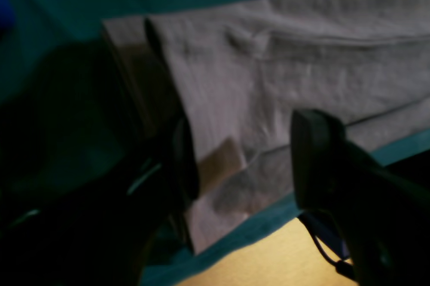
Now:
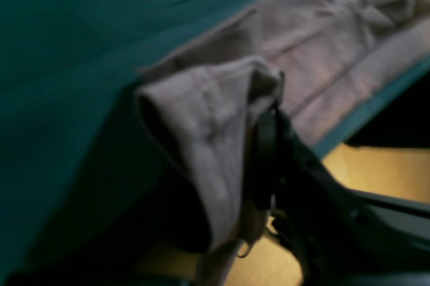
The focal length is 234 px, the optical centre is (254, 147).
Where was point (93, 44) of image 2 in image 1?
out of view
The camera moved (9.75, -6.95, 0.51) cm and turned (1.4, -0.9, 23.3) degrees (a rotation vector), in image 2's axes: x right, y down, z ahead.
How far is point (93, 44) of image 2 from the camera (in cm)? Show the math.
Same point in image 1: out of view, so can't triangulate
Depth ≈ 15.0 cm
